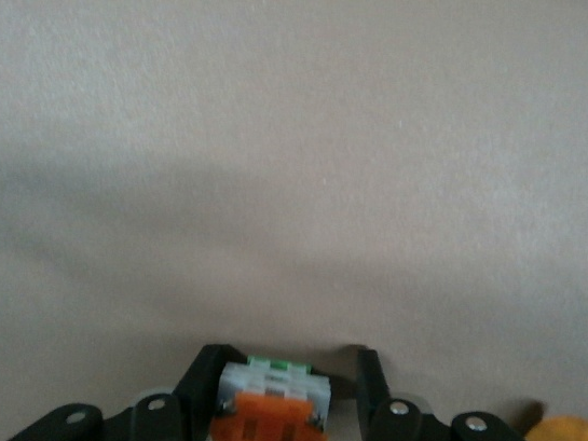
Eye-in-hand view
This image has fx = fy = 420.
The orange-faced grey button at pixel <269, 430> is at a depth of 12.2 cm.
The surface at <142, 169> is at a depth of 14.6 cm.
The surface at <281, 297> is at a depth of 14.8 cm.
